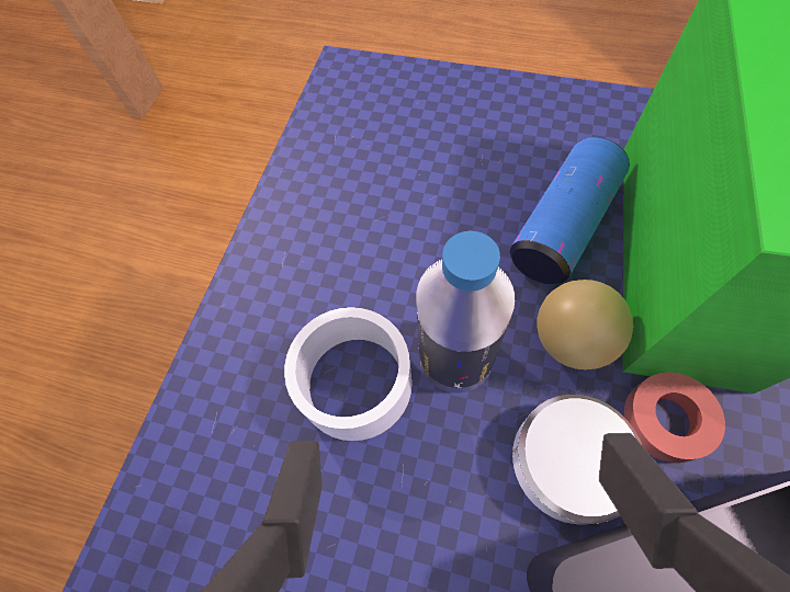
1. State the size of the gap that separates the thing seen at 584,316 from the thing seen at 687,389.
~26 millimeters
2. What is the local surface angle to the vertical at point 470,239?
~90°
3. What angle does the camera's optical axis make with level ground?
~64°
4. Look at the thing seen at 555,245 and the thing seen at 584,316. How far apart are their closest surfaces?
~11 millimeters
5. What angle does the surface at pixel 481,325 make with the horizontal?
~62°
